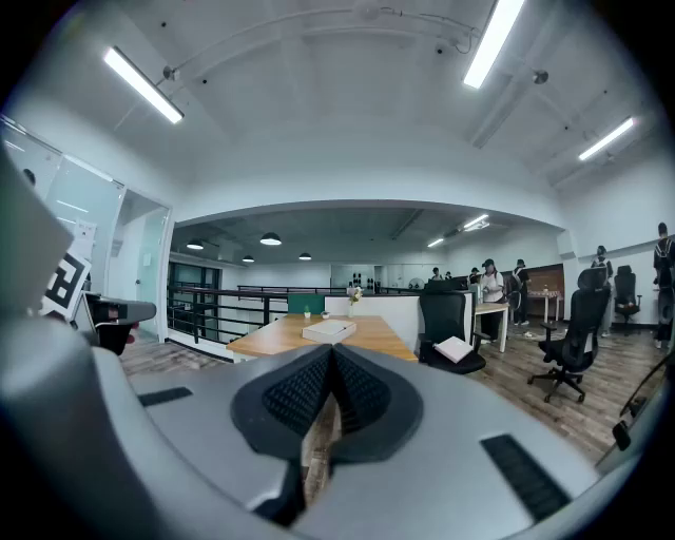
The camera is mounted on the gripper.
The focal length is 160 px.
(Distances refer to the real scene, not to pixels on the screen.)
[INFO] the spot at pixel <303, 141> to the spot at pixel <235, 162> dist: 4 ft
[INFO] Euclidean distance the spot at pixel <280, 140> to the spot at pixel <310, 172>: 3 ft
[INFO] Euclidean the spot at pixel <265, 150>–the spot at pixel <423, 162>: 8 ft
